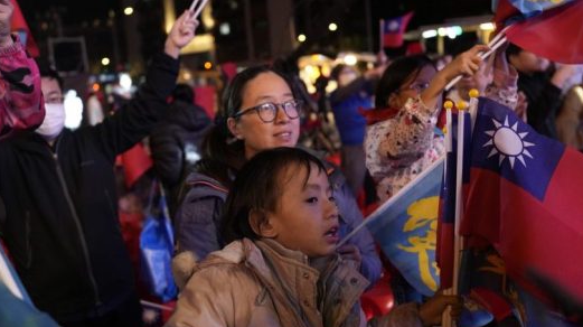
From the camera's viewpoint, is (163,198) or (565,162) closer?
(565,162)

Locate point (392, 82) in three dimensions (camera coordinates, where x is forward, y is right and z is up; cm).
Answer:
(346, 59, 48)

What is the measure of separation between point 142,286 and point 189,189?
220 centimetres

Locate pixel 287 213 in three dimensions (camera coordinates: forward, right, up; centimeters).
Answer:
(213, -2, -18)

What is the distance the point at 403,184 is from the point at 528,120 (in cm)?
216

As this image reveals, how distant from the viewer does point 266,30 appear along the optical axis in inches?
2350

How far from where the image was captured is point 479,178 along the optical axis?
2.38m

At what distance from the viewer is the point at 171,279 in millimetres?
4475

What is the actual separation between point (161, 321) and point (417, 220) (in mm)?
2354

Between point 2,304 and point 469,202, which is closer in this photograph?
point 2,304

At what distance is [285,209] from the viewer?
7.00 feet

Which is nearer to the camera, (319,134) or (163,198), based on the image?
(163,198)

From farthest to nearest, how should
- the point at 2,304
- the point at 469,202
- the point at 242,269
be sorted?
the point at 469,202 → the point at 242,269 → the point at 2,304

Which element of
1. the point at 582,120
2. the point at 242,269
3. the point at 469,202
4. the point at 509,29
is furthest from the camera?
the point at 582,120

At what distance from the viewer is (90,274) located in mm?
3084

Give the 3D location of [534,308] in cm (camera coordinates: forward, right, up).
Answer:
(209, 84, -50)

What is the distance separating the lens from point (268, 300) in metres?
1.95

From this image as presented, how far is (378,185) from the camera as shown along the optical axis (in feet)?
11.0

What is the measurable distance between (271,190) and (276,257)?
0.80 ft

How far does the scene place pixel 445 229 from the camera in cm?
234

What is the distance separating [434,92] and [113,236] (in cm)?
187

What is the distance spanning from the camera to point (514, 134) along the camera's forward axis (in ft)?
7.65

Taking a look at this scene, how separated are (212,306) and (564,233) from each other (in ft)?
4.24
